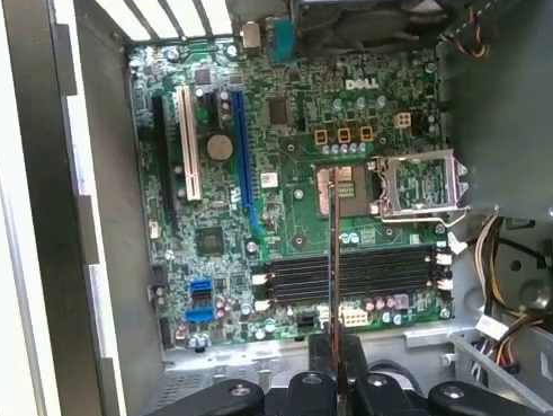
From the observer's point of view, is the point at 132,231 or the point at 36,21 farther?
the point at 132,231

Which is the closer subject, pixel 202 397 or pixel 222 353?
pixel 202 397

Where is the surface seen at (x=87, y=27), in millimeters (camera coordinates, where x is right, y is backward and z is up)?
(-118, -290, 113)

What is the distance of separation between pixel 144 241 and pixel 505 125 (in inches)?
10.80

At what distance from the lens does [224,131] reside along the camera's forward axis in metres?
0.36

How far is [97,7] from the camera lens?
28.8 centimetres

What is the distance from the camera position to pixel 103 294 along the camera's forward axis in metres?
0.21

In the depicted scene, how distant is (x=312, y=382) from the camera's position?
11.5 cm

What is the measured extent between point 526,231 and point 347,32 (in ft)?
0.79

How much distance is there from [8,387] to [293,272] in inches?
10.14

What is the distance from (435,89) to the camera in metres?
0.36

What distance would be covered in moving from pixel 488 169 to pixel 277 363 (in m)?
0.23

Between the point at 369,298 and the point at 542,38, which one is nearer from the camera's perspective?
the point at 542,38

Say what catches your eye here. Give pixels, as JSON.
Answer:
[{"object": "thin strip", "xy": [332, 249]}]

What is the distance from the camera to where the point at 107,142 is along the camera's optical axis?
307mm

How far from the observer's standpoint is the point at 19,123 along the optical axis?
204 mm

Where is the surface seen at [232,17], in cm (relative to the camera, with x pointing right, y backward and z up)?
(-3.0, -32.1, 13.3)

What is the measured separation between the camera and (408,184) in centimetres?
36.3
